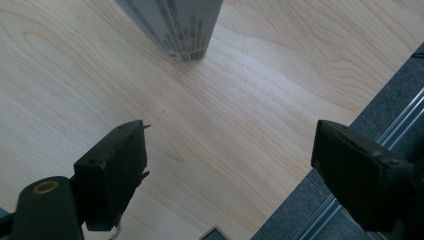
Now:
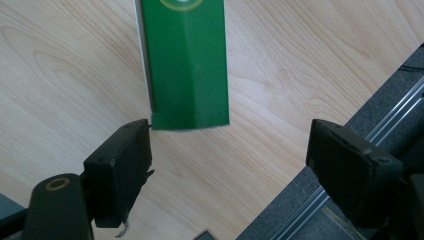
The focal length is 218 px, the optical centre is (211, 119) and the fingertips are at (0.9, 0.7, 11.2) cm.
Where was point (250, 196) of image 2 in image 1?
[267, 184]
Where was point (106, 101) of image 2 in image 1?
[87, 70]
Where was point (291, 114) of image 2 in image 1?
[312, 80]
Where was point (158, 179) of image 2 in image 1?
[155, 166]
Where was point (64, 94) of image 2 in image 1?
[36, 62]
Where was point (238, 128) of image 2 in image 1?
[248, 99]
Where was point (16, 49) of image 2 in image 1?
out of view
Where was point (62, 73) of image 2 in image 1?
[32, 36]
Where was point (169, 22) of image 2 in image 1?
out of view
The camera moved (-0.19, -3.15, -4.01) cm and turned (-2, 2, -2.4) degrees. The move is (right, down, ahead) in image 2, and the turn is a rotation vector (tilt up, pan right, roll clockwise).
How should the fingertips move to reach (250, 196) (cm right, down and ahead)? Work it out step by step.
In image 1: (267, 184)
Lens distortion: small
Corrected for the turn = (267, 184) rotated by (2, -2, 2.4) degrees = (256, 177)
Disparity in y = 177 - 196 = -19 px
Pixels from centre = 177 - 119 = 58 px
Depth = (focal length * move down - pixels from centre * move ahead) / disparity = (218 * (-3.15) - 58 * (-4.01)) / (-19) = (-686.7 - (-232.58)) / (-19) = -454.12 / (-19) = 23.9 cm
Right of the camera = (x - centre x) * depth / focal length = (250 - 211) * 23.9 / 218 = 4.3 cm
Down from the camera = (y - centre y) * depth / focal length = (196 - 119) * 23.9 / 218 = 8.4 cm
Offset = (right, down, depth) - fingertips = (4.3, 8.4, 23.9) - (0.9, 0.7, 11.2) = (3.4, 7.7, 12.7) cm
If I closed now, would that point be between the fingertips? no
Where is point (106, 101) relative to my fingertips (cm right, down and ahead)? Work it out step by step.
In image 1: (87, 70)
Lens distortion: small
Corrected for the turn = (87, 70) rotated by (2, -2, 2.4) degrees = (78, 55)
Disparity in y = 55 - 101 = -46 px
Pixels from centre = 55 - 119 = -64 px
Depth = (focal length * move down - pixels from centre * move ahead) / disparity = (218 * (-3.15) - (-64) * (-4.01)) / (-46) = (-686.7 - 256.64) / (-46) = -943.34 / (-46) = 20.5 cm
Right of the camera = (x - centre x) * depth / focal length = (106 - 211) * 20.5 / 218 = -9.9 cm
Down from the camera = (y - centre y) * depth / focal length = (101 - 119) * 20.5 / 218 = -1.7 cm
Offset = (right, down, depth) - fingertips = (-9.9, -1.7, 20.5) - (0.9, 0.7, 11.2) = (-10.8, -2.4, 9.3) cm
If I closed now, would that point be between the fingertips? no
